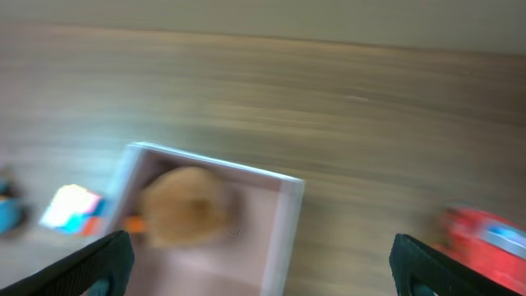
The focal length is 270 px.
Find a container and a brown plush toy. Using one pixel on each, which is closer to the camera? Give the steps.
Container: pixel (234, 266), depth ≈ 33.7 cm
Brown plush toy: pixel (183, 208), depth ≈ 29.2 cm
Compare the depths: 29.2 < 33.7
Closer to the camera: brown plush toy
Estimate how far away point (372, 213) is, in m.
0.355
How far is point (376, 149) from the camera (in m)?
0.385
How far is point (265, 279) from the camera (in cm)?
33.2
